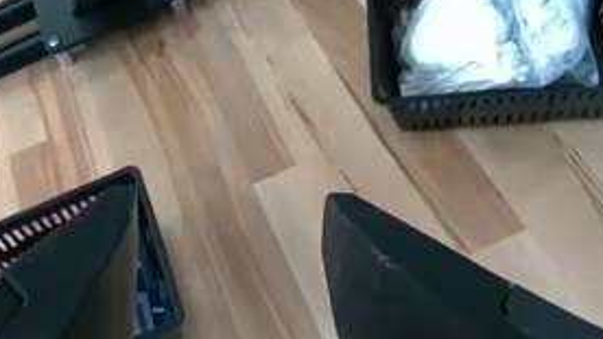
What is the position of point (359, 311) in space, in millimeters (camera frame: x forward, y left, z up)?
(94, -7, -18)

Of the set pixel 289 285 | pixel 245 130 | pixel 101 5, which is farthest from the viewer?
pixel 101 5

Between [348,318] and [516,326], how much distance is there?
0.031 meters

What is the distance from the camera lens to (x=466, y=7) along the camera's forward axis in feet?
1.505

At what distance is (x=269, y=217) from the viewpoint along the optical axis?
46.8 centimetres

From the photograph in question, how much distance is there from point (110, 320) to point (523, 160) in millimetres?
411

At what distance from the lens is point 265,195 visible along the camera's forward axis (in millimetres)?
477

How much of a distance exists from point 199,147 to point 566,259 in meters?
0.238

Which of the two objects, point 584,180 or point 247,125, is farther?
point 247,125

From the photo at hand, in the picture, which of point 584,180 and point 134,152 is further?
point 134,152

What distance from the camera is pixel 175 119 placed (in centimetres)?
52.3

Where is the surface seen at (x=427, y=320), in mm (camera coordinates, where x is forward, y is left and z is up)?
(76, -12, -15)

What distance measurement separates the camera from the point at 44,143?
20.93 inches

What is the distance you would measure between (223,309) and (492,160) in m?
0.189

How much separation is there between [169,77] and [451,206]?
0.232 meters

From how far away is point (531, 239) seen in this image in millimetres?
436

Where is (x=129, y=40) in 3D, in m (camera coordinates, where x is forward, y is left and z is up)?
(0.575, 0.144, 0.108)

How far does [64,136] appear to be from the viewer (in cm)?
53.3

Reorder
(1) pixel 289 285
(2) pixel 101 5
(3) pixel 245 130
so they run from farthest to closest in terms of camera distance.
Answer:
(2) pixel 101 5
(3) pixel 245 130
(1) pixel 289 285

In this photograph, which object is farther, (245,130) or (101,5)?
(101,5)

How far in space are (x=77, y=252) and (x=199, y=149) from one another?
0.428 meters

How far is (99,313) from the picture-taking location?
0.246 ft

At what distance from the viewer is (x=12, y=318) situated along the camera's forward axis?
0.209ft
